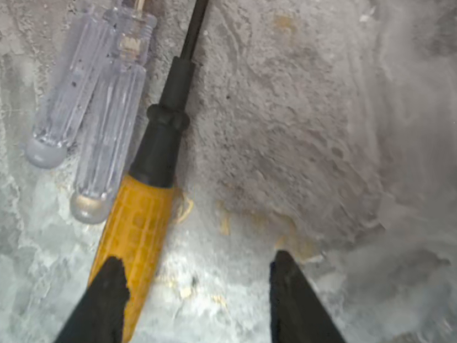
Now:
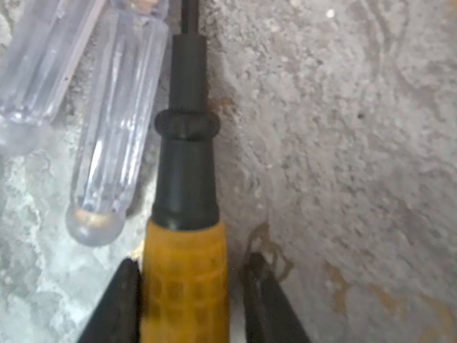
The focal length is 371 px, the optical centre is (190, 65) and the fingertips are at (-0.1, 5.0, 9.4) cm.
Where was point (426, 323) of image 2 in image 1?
[279, 231]
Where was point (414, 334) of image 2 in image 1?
[272, 240]
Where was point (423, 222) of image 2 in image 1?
[271, 163]
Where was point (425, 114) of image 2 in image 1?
[266, 92]
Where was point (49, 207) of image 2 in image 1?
[25, 183]
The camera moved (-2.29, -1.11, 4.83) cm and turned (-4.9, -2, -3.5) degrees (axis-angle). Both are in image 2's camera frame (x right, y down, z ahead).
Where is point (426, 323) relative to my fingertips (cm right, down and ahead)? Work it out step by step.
Same point in image 1: (279, 231)
Lens distortion: small
Corrected for the turn = (279, 231) rotated by (4.9, 2, 3.5) degrees = (280, 201)
Shift in x = 280 - 426 = -146 px
Pixels from centre = 280 - 190 = 90 px
Depth = (focal length × move right - pixels from centre × move ahead) / shift = (371 × (-2.29) - 90 × 4.83) / (-146) = (-849.59 - 434.7) / (-146) = -1284.29 / (-146) = 8.8 cm
Right of the camera ≈ 5.6 cm
Down from the camera ≈ 5.7 cm
From the fingertips = (right, down, depth) - fingertips = (5.6, 5.7, 8.8) - (-0.1, 5.0, 9.4) = (5.7, 0.7, -0.6) cm
Would closing now pinch that exact spot? no
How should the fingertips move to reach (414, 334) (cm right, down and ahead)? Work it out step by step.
Same point in image 1: (272, 240)
Lens distortion: small
Corrected for the turn = (272, 240) rotated by (4.9, 2, 3.5) degrees = (273, 209)
Shift in x = 273 - 414 = -141 px
Pixels from centre = 273 - 190 = 83 px
Depth = (focal length × move right - pixels from centre × move ahead) / shift = (371 × (-2.29) - 83 × 4.83) / (-141) = (-849.59 - 400.89) / (-141) = -1250.48 / (-141) = 8.9 cm
Right of the camera ≈ 5.4 cm
Down from the camera ≈ 6.0 cm
From the fingertips = (right, down, depth) - fingertips = (5.4, 6.0, 8.9) - (-0.1, 5.0, 9.4) = (5.5, 1.0, -0.5) cm
Would closing now pinch that exact spot? no
